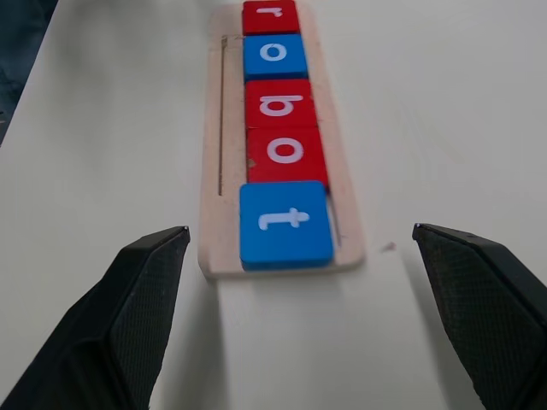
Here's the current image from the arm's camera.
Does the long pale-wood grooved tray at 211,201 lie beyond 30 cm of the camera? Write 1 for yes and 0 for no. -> 0
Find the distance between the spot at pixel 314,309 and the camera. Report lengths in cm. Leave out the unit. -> 11.8
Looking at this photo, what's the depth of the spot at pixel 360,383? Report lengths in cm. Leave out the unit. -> 10.7
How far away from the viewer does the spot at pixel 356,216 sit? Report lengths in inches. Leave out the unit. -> 5.3
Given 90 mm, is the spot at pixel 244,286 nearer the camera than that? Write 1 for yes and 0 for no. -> 0
